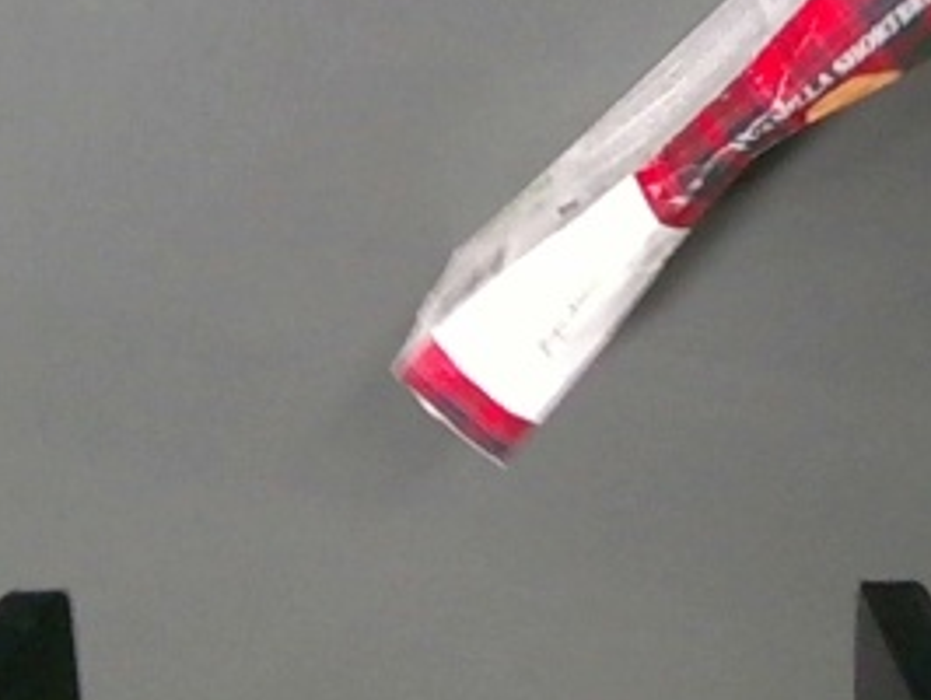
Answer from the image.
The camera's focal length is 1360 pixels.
**Tell me how wide the white end panel is.**
Something like 3.3 cm.

**Say the depth of the white end panel.**
Depth: 35.8 cm.

